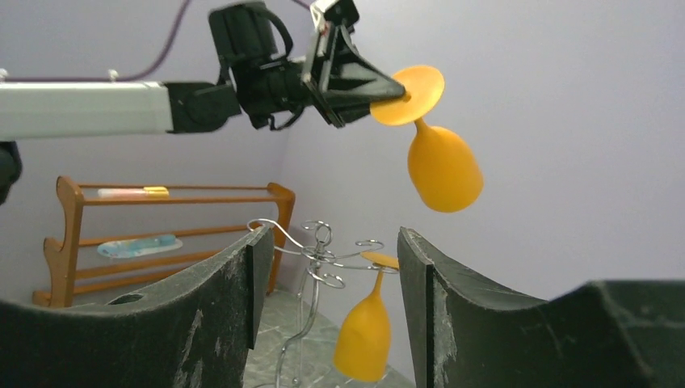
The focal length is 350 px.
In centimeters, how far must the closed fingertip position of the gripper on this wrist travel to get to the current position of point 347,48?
29.1

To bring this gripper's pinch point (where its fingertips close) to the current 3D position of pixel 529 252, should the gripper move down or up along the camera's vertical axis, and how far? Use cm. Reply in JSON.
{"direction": "down", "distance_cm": 9.4}

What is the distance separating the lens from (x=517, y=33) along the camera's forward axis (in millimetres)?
680

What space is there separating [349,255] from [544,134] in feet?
1.767

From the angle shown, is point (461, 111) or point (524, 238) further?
point (461, 111)

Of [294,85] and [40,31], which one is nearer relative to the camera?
[294,85]

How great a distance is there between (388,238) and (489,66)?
1.433 feet

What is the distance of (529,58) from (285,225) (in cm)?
68.7

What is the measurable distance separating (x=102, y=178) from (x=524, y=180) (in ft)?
2.844

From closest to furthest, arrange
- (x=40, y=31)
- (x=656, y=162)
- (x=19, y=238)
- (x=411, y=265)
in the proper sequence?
1. (x=411, y=265)
2. (x=656, y=162)
3. (x=40, y=31)
4. (x=19, y=238)

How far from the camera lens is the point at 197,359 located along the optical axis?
0.246 feet

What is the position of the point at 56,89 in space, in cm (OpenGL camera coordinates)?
(-29.2, 10.3, -34.6)

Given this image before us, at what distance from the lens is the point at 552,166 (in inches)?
25.01

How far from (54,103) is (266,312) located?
0.697m

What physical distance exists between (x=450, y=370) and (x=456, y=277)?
0.074ft

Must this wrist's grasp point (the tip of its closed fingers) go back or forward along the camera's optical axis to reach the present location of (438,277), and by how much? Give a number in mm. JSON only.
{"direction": "back", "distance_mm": 61}

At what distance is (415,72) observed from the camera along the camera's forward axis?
347 millimetres

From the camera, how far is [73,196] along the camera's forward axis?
56.3 centimetres

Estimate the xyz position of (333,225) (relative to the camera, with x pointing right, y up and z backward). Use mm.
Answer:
(-43, -90, -967)

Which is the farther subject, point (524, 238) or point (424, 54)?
point (424, 54)

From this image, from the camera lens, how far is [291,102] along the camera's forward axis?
15.83 inches

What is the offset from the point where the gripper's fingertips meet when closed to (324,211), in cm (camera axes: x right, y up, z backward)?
(-6.3, -3.5, -84.1)

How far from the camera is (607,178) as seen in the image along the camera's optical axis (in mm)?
582

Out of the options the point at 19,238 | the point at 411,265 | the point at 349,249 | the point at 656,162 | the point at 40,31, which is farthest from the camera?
the point at 349,249

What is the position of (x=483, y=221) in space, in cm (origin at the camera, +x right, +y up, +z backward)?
(27.3, -6.0, -70.9)

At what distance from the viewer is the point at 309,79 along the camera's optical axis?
0.348 meters

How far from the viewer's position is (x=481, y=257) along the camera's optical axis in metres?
0.708
